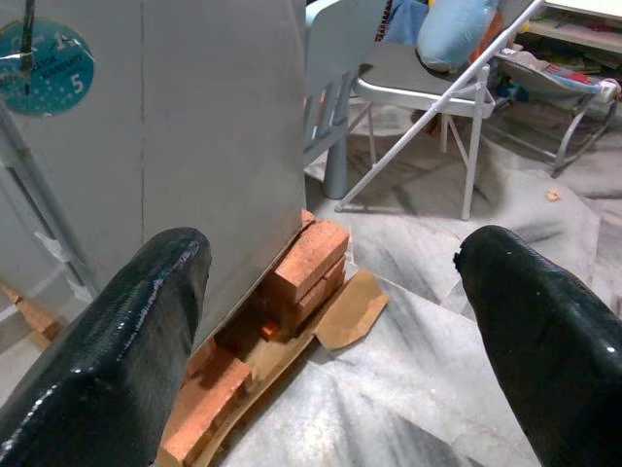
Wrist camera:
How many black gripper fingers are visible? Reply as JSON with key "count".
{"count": 2}
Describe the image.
Two black gripper fingers frame a view of a grey appliance-like panel above reddish bricks and cardboard on a marble-patterned floor, with chairs and other household items behind.
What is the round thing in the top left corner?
It is a teal sticker with a white number 5 on it.
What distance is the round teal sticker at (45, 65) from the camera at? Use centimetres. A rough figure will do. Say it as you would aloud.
Twenty-eight centimetres.
